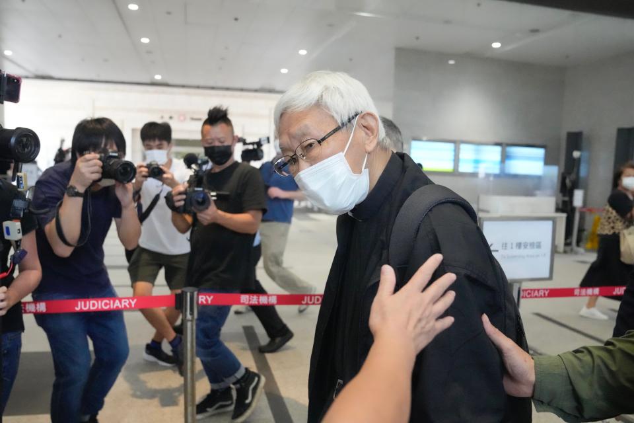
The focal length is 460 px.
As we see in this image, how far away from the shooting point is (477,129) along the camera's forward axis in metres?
7.89

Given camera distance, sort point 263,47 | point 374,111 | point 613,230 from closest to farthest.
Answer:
point 374,111
point 613,230
point 263,47

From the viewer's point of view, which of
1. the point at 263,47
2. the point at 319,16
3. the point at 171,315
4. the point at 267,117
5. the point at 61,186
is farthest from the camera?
the point at 267,117

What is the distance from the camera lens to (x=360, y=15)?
6547mm

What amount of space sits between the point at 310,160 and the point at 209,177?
1731mm

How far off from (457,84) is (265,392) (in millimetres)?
6337

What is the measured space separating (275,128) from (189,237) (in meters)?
1.85

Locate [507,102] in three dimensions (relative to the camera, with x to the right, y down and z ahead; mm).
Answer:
(3284, -1873, 7910)

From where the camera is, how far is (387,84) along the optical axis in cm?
813

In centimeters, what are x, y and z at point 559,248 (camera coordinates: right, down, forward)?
(458, 71, 868)

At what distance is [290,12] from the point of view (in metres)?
6.29

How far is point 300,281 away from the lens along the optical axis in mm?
4324

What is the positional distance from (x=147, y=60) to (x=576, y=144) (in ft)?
26.1

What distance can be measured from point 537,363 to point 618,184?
4.40 metres

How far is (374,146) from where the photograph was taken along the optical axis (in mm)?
1143

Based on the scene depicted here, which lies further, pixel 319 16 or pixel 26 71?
pixel 26 71

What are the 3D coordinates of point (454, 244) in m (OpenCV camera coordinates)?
(0.24, 0.06, 0.82)

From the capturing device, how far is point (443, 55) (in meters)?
7.61

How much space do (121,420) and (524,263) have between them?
2.86m

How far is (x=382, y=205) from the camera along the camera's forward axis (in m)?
1.12

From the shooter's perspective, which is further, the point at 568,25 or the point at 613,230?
the point at 568,25

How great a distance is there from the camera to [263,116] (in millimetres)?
10281
